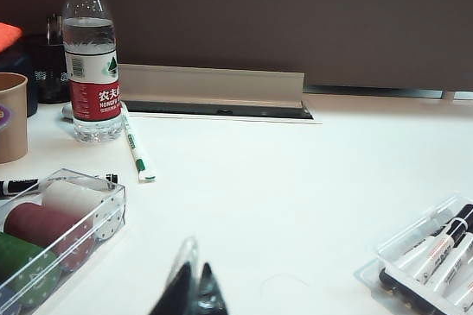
[request] In order to align with the green-tipped pen at [135, 147], should the arm translate left or right?
[reply] Left
[request] Robot, how far forward along the gripper's pointing direction is the green-tipped pen at [135, 147] from your fingertips?
[reply] 14.4 inches
